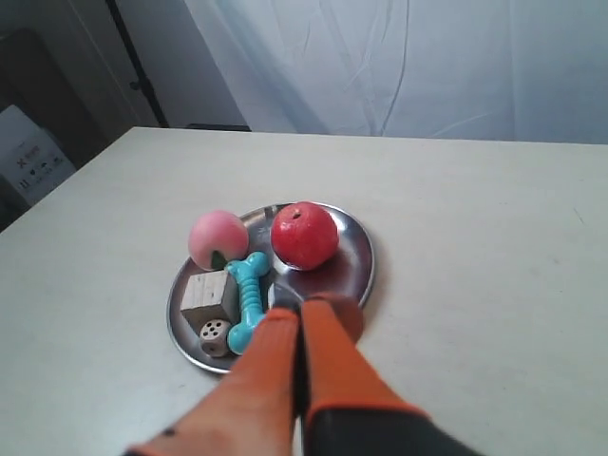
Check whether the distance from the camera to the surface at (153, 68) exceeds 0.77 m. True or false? True.
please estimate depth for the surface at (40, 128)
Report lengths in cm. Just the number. 139.8
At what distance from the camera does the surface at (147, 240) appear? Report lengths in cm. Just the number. 72.0
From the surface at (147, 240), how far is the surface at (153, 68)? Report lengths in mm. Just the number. 778
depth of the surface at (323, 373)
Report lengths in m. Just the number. 0.082
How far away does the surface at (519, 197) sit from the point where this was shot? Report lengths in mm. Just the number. 564
